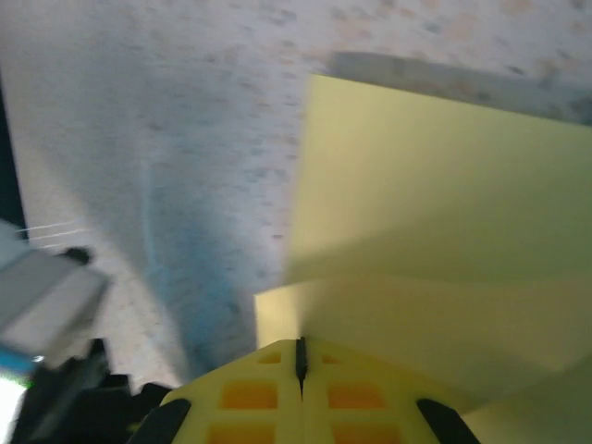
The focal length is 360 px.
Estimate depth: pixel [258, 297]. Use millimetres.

132 millimetres.

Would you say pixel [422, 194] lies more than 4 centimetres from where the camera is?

Yes.

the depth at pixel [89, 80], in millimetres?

223 millimetres.

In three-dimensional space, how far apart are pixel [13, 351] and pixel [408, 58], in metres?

0.105 metres.

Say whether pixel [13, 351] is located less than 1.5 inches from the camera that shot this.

No.

